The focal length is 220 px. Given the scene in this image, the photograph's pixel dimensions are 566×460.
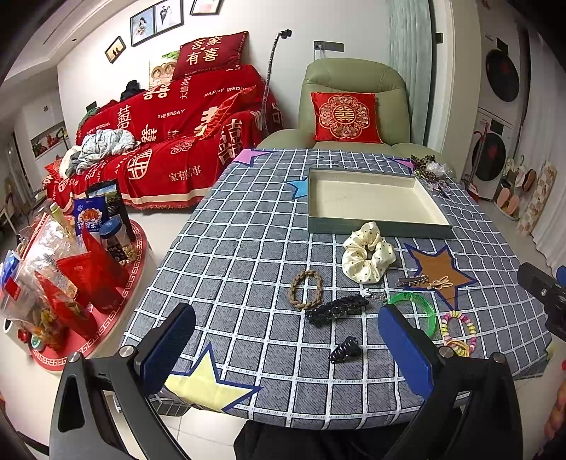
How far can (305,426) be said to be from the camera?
16.3cm

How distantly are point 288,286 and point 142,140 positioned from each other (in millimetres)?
2061

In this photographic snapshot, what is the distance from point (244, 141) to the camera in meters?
1.07

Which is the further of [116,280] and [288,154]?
[288,154]

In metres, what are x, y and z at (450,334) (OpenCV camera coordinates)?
(0.225, 0.127, 0.215)

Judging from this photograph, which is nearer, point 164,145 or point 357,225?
point 357,225

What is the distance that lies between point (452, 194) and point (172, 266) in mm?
730

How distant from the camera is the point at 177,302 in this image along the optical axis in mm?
278

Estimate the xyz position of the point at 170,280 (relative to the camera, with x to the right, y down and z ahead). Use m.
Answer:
(-0.181, 0.061, 0.307)

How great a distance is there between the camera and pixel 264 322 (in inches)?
10.16

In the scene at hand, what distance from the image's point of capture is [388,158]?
0.66m

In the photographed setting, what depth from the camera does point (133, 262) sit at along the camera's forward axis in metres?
0.62

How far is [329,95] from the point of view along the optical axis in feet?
3.71

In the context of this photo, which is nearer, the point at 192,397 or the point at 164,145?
the point at 192,397

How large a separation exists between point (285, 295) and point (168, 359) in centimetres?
22.0

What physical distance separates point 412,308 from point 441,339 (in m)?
0.07

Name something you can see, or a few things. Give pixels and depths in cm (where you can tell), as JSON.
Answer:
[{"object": "empty grey tray", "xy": [382, 225]}, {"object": "cream dotted scrunchie", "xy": [368, 257], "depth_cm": 32.2}, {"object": "black beaded clip", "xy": [336, 309], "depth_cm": 25.6}, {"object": "brown braided band", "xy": [307, 289]}, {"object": "snack-laden side table", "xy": [126, 302], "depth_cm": 49.7}, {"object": "green bangle", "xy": [417, 311]}]

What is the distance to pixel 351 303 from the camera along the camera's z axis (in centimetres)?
26.4
